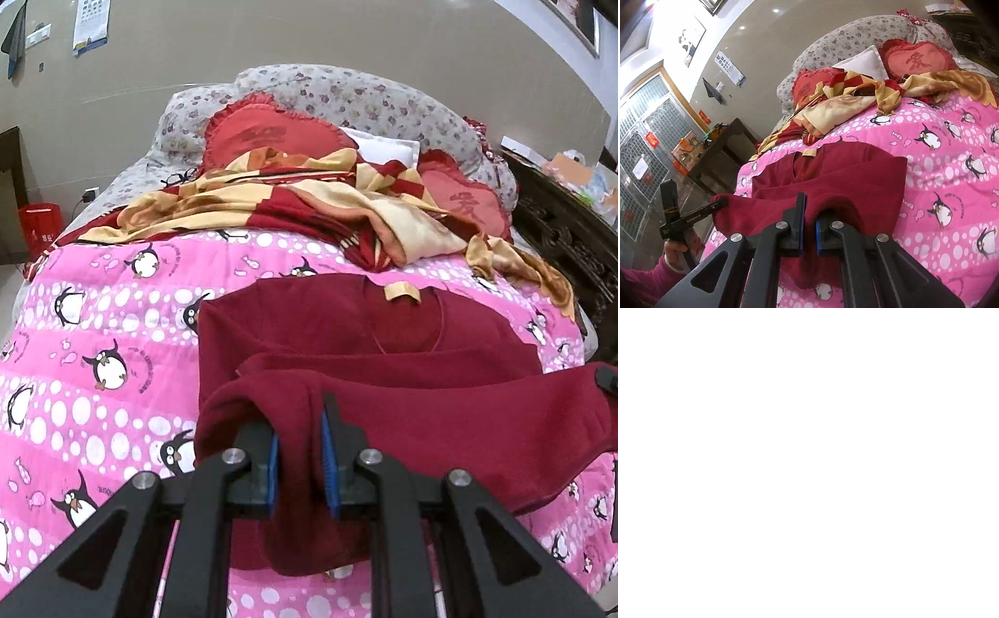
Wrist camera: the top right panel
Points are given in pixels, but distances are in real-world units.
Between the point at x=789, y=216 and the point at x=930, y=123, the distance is 290 mm.
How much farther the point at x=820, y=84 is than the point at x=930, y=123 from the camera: 321 mm.
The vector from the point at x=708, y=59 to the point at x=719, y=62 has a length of 203 mm.
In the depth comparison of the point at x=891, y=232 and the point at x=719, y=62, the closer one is the point at x=891, y=232.
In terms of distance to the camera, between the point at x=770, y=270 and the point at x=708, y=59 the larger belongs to the point at x=708, y=59.
